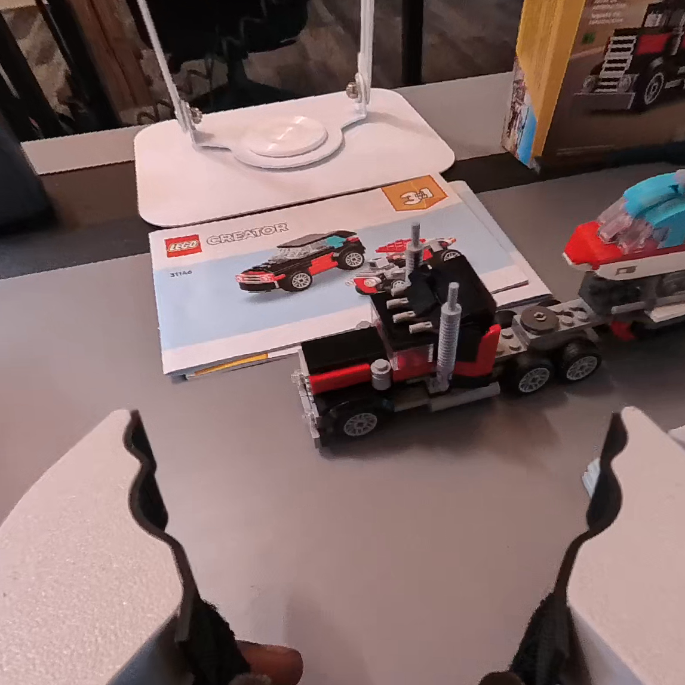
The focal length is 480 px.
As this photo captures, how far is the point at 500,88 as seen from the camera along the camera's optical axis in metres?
0.469

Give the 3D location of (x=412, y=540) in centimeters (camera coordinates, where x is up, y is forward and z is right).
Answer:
(-7.6, 17.1, 2.8)

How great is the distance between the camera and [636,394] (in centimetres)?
21.0

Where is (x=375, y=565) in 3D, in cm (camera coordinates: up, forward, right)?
(-8.3, 16.5, 1.3)

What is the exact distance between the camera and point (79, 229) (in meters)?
0.354

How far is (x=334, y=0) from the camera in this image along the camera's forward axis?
3.470 m

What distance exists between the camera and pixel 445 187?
346 mm

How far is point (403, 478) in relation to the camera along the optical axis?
0.627 ft

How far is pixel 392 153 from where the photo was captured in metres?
0.391

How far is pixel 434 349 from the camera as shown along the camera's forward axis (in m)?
0.187

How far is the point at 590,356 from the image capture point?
0.679ft

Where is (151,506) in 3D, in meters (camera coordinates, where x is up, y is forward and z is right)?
(-0.034, 0.096, -0.038)
